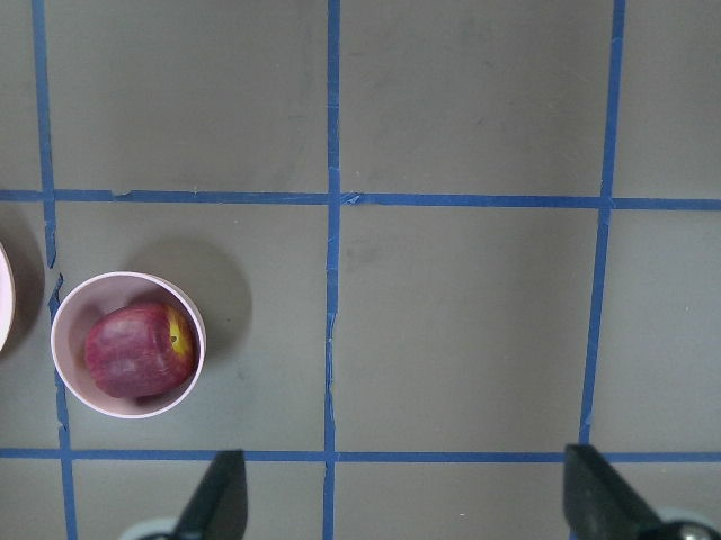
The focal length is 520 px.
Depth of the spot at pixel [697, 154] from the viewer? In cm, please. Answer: approx. 44.5 cm
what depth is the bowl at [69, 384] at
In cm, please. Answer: approx. 41.1 cm
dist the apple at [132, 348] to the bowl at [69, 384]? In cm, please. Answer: approx. 7.0 cm
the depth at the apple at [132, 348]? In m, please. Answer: approx. 0.390 m
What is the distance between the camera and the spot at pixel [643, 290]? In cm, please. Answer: approx. 46.3 cm
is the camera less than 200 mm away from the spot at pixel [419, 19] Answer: no
